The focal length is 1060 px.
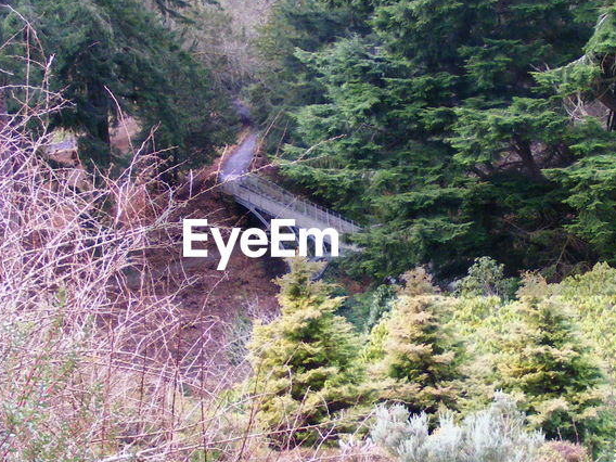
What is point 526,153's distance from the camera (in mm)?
16640

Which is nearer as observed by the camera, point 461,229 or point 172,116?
point 461,229

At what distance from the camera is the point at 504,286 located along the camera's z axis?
49.1ft

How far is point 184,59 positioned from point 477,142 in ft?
28.9

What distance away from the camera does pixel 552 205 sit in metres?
16.5

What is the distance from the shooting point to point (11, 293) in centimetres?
442

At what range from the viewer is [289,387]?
909 cm

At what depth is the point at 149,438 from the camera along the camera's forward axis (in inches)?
201

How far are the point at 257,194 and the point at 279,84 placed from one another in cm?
294

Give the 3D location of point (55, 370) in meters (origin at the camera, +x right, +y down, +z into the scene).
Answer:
(-0.90, 0.50, 3.86)

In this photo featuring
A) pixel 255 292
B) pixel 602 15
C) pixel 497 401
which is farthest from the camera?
pixel 255 292

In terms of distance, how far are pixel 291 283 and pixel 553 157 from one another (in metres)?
7.99

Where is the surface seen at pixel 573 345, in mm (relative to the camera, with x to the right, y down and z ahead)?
(2344, 1011, 9300)

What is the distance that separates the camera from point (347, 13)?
917 inches

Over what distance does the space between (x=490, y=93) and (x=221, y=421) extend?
12204 millimetres

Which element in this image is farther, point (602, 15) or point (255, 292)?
point (255, 292)

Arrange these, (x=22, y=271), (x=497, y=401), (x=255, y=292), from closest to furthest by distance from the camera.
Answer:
(x=22, y=271), (x=497, y=401), (x=255, y=292)

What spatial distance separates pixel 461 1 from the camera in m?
16.4

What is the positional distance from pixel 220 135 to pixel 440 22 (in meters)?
7.91

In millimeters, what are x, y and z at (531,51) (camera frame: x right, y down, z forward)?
(3448, -2760, 16243)

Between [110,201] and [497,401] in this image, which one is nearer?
[497,401]

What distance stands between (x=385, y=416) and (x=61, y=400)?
466 centimetres

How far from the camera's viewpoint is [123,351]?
490 centimetres
